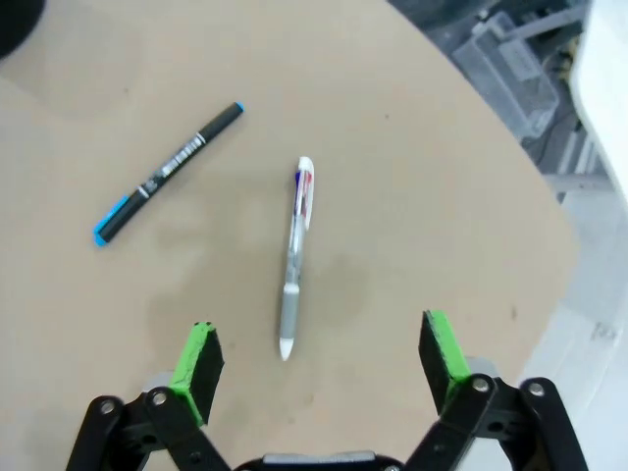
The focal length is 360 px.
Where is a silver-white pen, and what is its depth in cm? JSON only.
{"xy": [296, 255], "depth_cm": 25.0}
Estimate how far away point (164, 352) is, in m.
0.23
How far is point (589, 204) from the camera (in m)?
1.34
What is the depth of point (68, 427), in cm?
20.8
